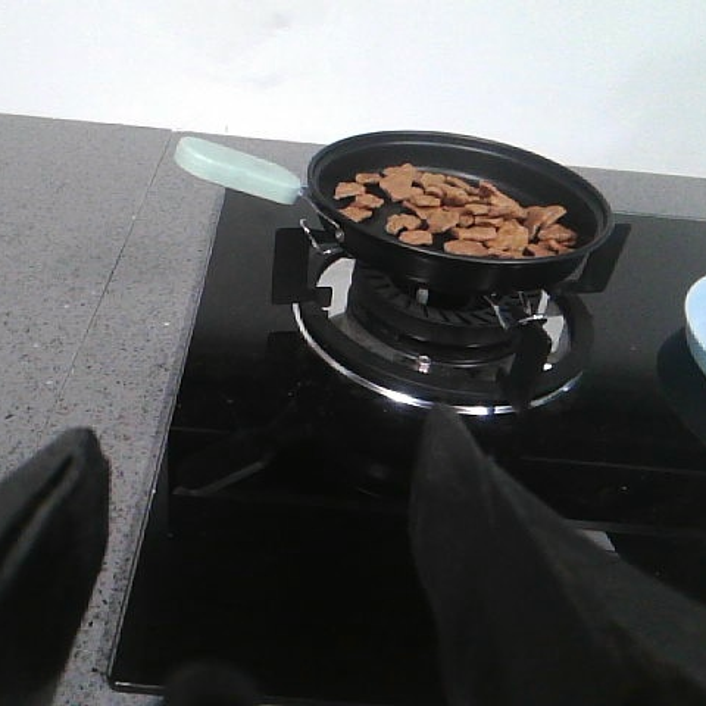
Would shoving the black frying pan at pixel (530, 177) leftward bring it closer to the middle of the picture?
yes
Suppose the planner flips the frame vertically. Which side, right or left, holds the pale green handle?
left
Is the pale green handle farther from the right or left edge of the photo?
right
